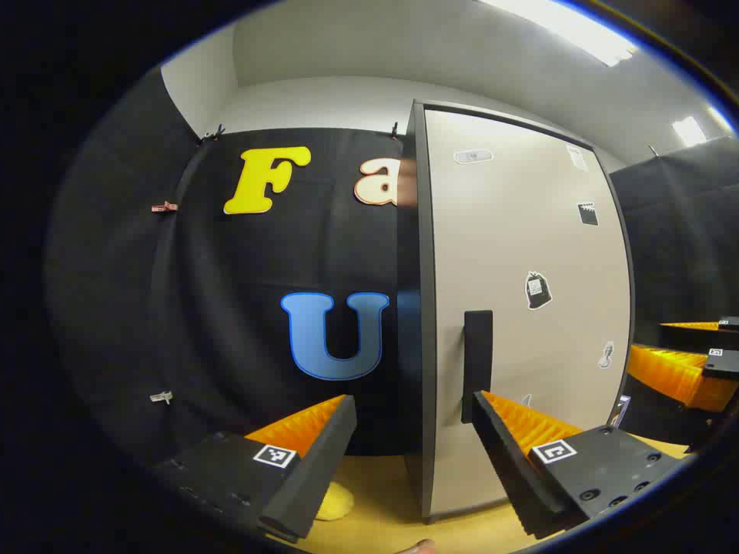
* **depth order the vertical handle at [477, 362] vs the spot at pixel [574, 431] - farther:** the vertical handle at [477, 362]
